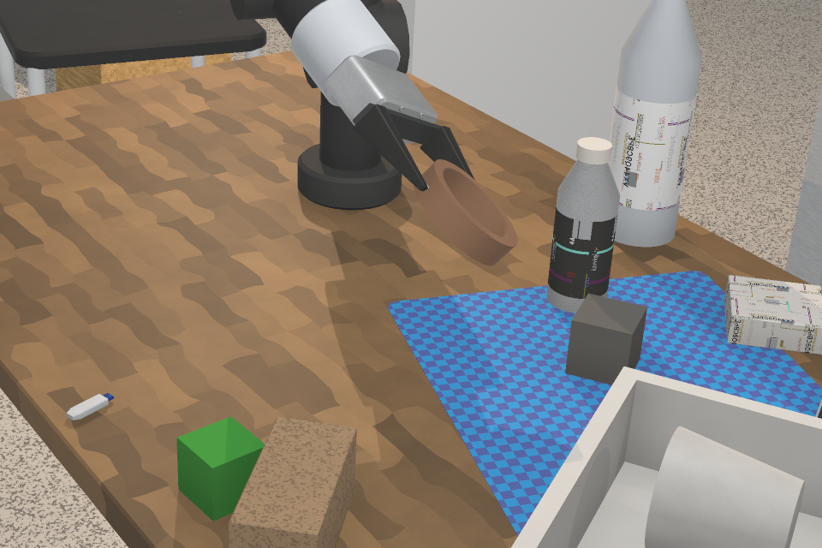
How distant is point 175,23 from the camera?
97.81 inches

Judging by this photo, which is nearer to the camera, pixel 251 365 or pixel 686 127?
pixel 251 365

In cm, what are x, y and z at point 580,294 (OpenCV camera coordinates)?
(15.1, 1.9, 123.9)

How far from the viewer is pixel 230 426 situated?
986mm

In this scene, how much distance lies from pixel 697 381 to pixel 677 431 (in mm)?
234

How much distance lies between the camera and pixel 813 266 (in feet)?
8.57

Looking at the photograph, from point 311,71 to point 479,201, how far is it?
183 millimetres

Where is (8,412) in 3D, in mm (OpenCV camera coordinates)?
(-633, 217, 2193)

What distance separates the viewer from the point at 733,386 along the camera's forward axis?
1.15 m

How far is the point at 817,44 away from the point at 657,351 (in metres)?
3.12

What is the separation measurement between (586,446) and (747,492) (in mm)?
109

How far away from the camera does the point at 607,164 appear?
1.20 meters

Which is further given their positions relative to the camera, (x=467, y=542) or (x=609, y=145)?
(x=609, y=145)

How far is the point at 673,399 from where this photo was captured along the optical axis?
3.295 ft

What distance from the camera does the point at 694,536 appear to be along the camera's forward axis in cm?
90.3

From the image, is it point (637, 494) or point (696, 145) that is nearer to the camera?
point (637, 494)

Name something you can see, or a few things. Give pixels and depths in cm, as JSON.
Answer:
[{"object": "plug", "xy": [89, 407], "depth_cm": 106.9}, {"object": "cube", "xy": [217, 465], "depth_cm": 94.5}]

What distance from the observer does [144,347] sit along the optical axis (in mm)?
1161
